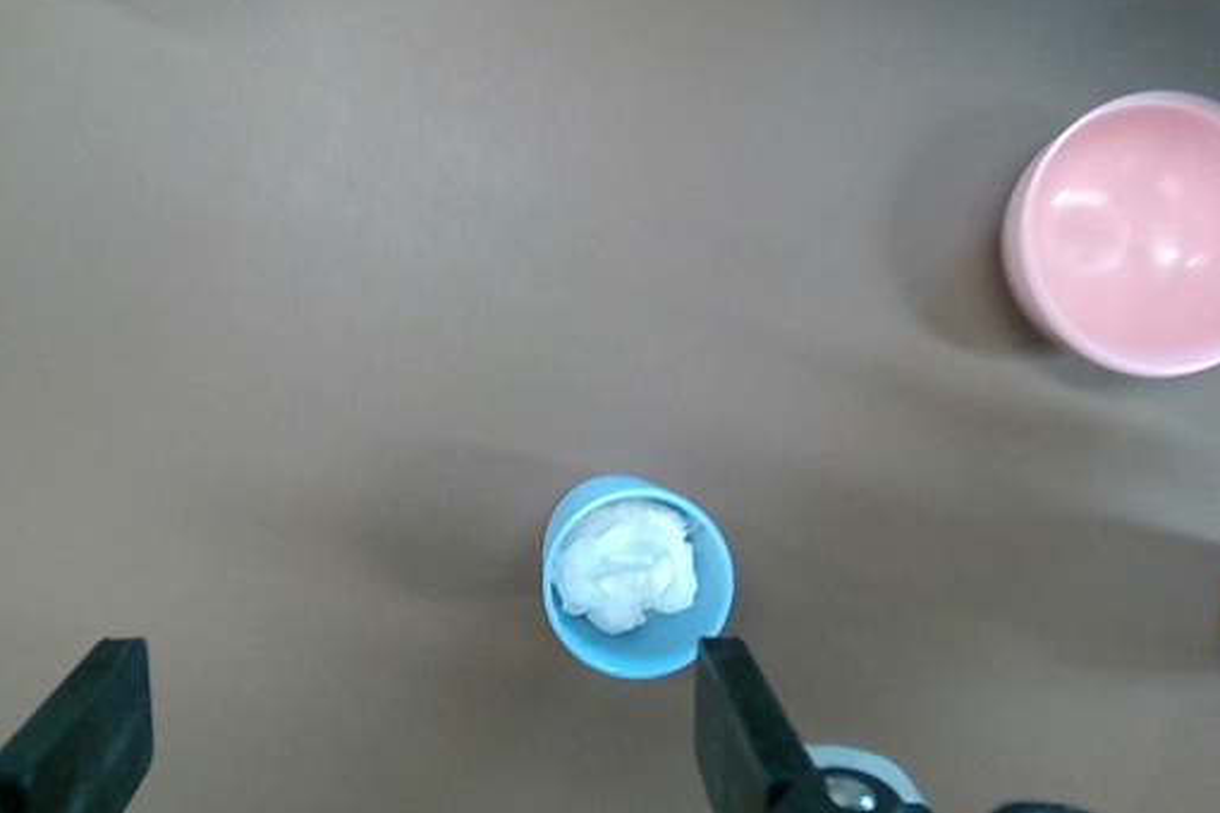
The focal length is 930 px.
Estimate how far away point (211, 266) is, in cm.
48.6
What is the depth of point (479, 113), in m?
0.49
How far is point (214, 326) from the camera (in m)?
0.48
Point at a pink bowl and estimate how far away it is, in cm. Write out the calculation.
Location: (1123, 230)
Edges: (1121, 99), (1121, 369)
Apparent span = 369 - 99 = 270 px
Real span ≈ 13.2 cm
Distance = focal length * real span / apparent span = 930 * 13.2 / 270 = 45.5 cm
